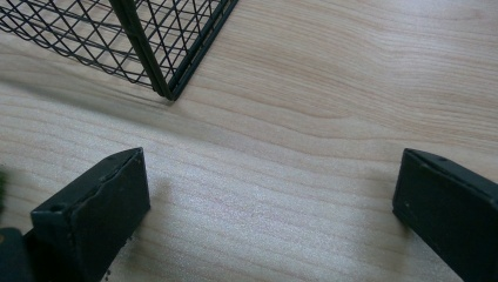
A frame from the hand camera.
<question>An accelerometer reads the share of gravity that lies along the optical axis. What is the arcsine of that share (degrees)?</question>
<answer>63</answer>
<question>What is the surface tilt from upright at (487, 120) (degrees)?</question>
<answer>90</answer>
